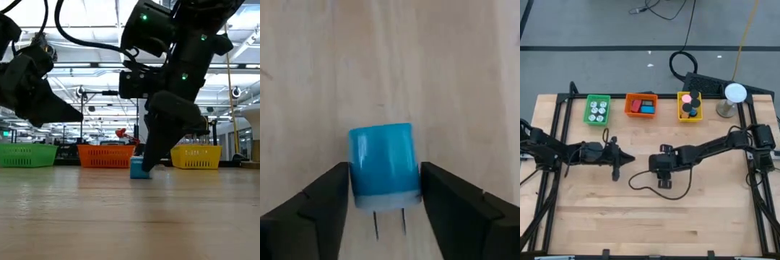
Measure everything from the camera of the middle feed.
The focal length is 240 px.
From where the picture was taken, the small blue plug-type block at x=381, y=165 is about 9 centimeters away.
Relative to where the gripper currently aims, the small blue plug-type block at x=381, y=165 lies 0 centimeters to the left and 1 centimeter up.
